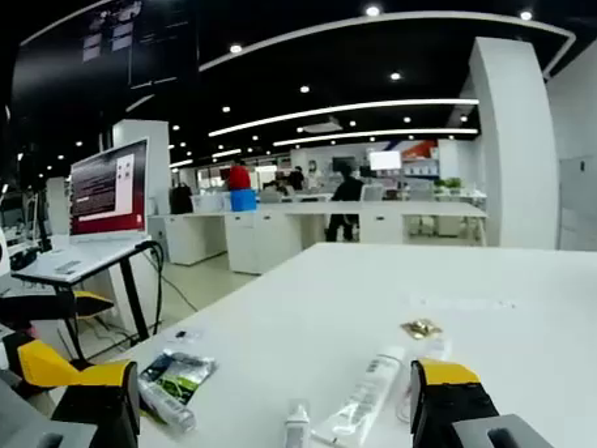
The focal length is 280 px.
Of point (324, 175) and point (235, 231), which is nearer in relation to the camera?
point (235, 231)

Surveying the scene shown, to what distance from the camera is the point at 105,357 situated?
1.36 meters

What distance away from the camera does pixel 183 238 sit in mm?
3606

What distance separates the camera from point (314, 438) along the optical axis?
0.781ft

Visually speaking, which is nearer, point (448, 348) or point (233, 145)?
point (448, 348)

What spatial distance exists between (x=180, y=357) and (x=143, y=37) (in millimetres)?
705

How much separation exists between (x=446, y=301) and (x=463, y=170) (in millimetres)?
5706

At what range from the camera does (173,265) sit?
12.267ft

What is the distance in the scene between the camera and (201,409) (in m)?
0.28

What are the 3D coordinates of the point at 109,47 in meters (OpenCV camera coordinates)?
(-0.445, -0.450, 0.454)

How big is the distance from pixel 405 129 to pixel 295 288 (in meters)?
5.70

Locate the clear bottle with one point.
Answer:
(294, 446)

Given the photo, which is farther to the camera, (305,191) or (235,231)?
(305,191)

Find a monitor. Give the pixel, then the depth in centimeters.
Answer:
(110, 186), 58.1 centimeters

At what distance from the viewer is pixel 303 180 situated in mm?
5141

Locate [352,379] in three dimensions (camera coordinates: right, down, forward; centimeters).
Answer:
(8.0, 21.7, 34.1)

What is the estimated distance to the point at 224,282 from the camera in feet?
9.72

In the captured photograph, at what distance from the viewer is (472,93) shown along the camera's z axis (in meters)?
3.61

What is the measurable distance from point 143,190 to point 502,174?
2.78 meters
